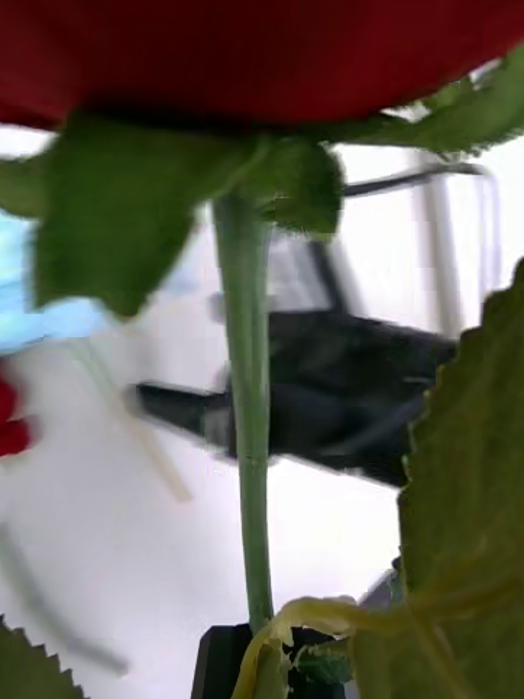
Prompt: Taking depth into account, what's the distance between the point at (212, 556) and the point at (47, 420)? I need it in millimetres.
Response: About 198 mm

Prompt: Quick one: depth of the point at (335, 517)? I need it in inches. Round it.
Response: About 24 in

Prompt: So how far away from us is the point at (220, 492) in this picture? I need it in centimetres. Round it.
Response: About 49 cm

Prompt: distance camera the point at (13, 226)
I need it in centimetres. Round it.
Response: About 28 cm

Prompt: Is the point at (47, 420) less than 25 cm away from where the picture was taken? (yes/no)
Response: No

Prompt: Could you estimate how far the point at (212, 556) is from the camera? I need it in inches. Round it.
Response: About 19 in

